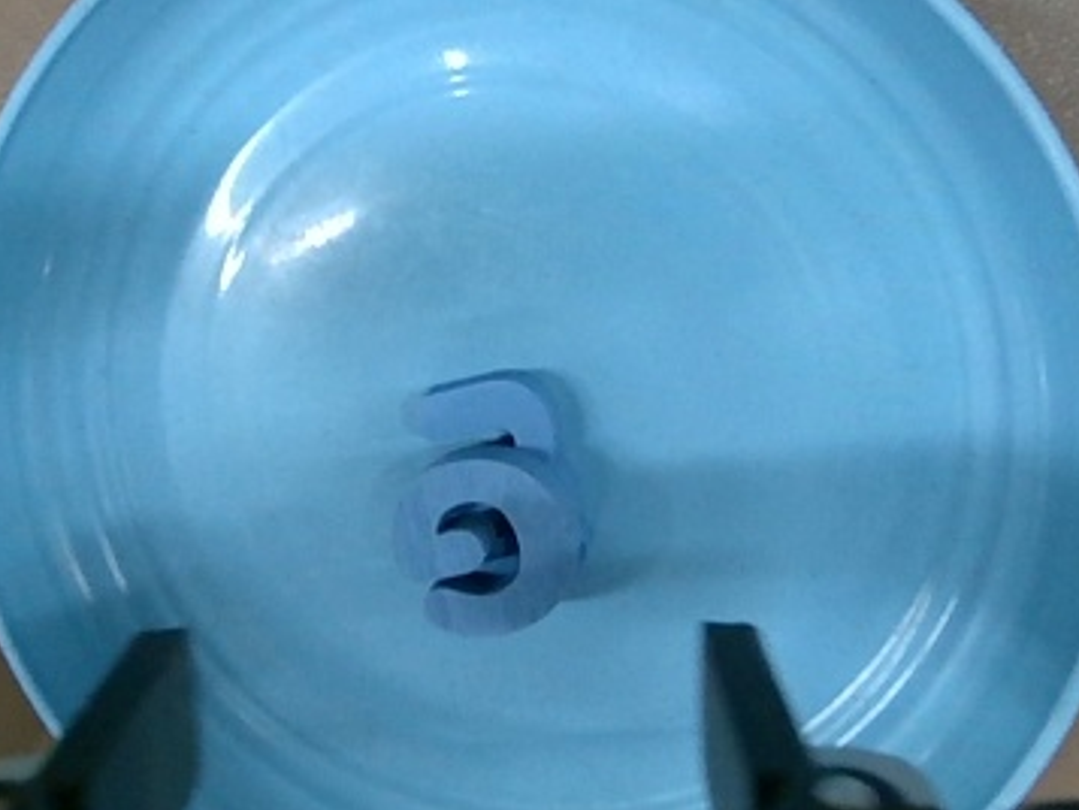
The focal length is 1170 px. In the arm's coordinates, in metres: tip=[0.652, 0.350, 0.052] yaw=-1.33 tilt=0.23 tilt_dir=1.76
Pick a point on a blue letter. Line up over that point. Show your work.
Blue letter: at (491, 536)
Going straight down, the gripper lands at: (503, 573)
Offset right in the picture ~ -0.003 m
Offset up in the picture ~ 0.006 m
Picture right, in the arm's axes = (cos(yaw), sin(yaw)) = (cos(-1.33), sin(-1.33)) = (0.238, -0.971)
Picture up, in the arm's axes = (-sin(yaw), cos(yaw)) = (0.971, 0.238)
Move = offset right * picture right + offset up * picture up = -0.003 * (0.238, -0.971) + 0.006 * (0.971, 0.238) = (0.005, 0.004) m
Goal = tip + move = (0.652, 0.350) + (0.005, 0.004) = (0.657, 0.354) m
Distance to move = sqrt(0.005**2 + 0.004**2) = 0.006 m
Lined up to begin with (within 0.02 m)? 0.006 < 0.02, so yes
